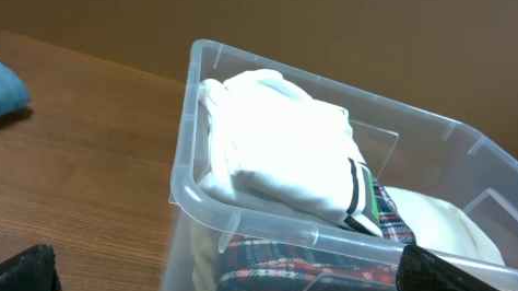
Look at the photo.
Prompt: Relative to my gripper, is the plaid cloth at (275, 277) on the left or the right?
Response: right

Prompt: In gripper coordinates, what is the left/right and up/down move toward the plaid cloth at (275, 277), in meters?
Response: right 0.03 / down 0.09

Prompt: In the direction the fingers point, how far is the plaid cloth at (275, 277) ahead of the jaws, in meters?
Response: 0.08

